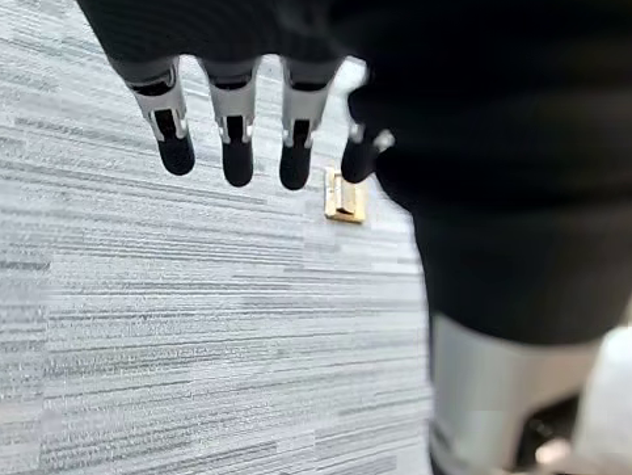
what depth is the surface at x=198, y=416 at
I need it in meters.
0.631
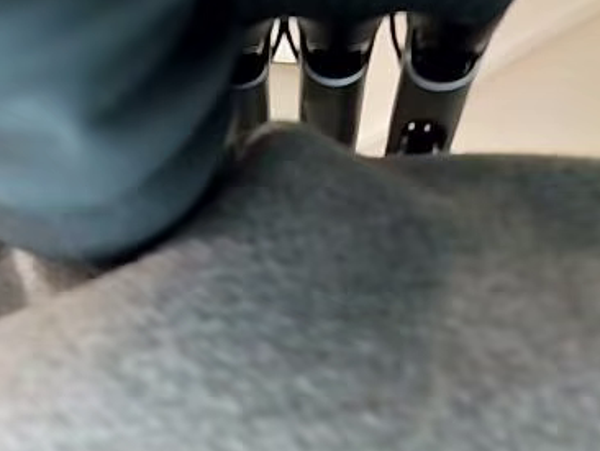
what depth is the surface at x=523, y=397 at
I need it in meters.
0.066
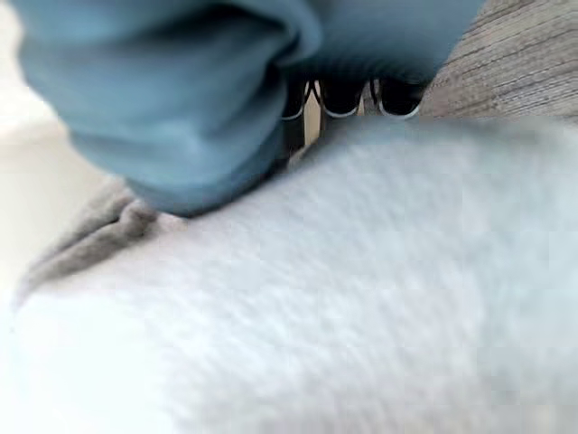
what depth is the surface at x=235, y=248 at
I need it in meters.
0.069
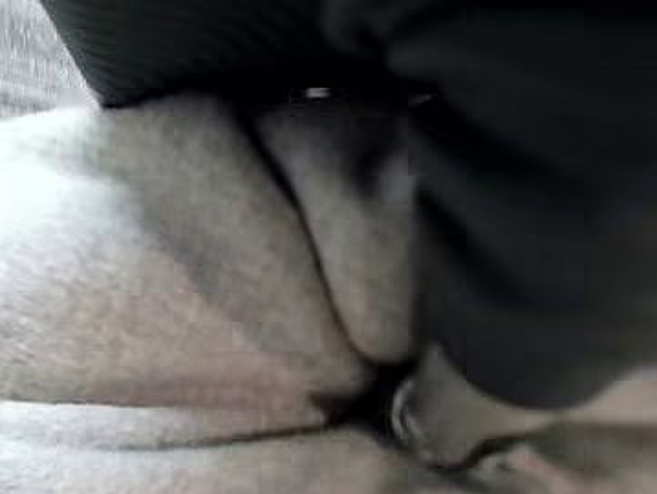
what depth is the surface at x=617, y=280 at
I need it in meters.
0.061
